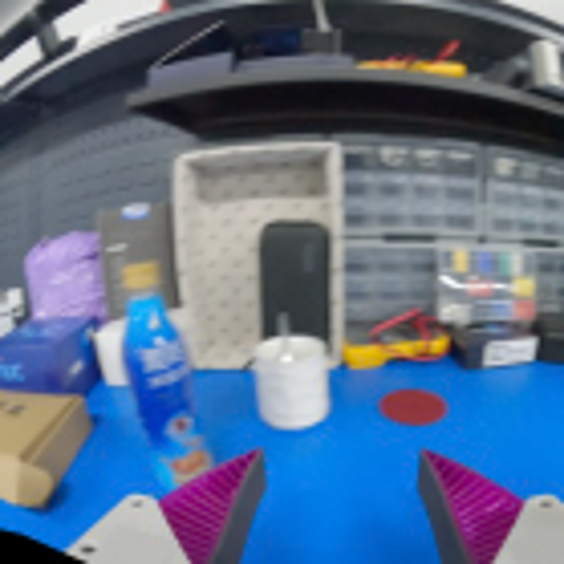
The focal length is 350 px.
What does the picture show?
A gripper with two open jaws is over a blue work surface with various objects on it.
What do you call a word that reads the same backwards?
A palindrome
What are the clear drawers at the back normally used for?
They are normally used for storing and sorting small parts.
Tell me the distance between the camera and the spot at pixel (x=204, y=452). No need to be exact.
roughly 31 centimetres
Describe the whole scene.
A blue work surface holds a blue bottle, a white cylindrical container, a red disc and some boxes. Behind them are a pale upright bin with a black object in front of its interior, and clear storage drawers. A dark shelf with more items runs across the top, and magenta gripper jaws are visible at the bottom.
